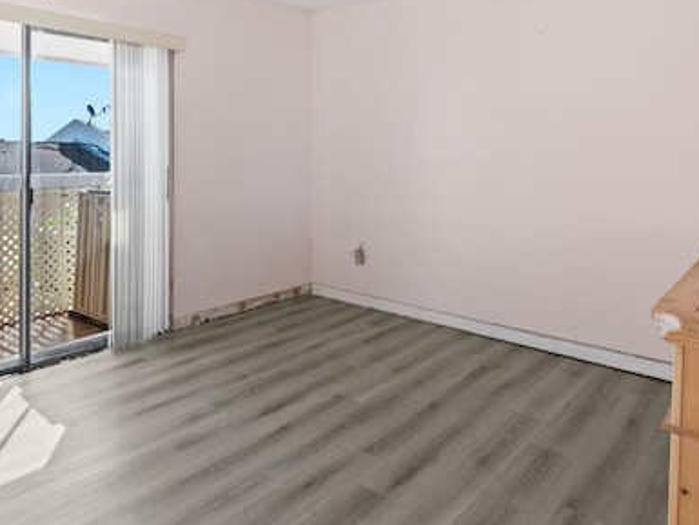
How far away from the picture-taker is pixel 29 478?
7.05 ft

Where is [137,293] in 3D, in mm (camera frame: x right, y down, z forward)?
(-1453, 208, 3661)

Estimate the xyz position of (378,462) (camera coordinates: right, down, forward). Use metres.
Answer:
(0.11, 0.83, 2.47)

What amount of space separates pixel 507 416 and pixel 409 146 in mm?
2218

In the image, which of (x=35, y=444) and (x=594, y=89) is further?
(x=594, y=89)

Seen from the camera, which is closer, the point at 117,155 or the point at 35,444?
the point at 35,444

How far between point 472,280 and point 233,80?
7.72ft

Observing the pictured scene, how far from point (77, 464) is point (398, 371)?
186 cm

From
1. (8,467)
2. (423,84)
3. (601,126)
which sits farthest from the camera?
(423,84)

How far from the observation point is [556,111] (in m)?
3.71

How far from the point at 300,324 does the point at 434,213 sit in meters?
1.32

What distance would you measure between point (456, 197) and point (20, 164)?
2.95 meters

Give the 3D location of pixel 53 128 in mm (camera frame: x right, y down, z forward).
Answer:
(-1830, -829, 3177)

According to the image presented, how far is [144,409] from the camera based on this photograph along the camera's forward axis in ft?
9.14

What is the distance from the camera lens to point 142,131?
3524 millimetres

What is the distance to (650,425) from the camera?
2943 mm

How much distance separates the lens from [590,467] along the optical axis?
101 inches

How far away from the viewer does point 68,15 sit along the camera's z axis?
3029 millimetres

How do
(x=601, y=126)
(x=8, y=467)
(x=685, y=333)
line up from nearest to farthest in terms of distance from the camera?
(x=685, y=333)
(x=8, y=467)
(x=601, y=126)

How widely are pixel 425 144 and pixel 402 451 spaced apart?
2.47m

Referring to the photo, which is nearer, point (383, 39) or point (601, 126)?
point (601, 126)

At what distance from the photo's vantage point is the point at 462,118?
410cm

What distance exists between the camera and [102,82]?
3.40 m
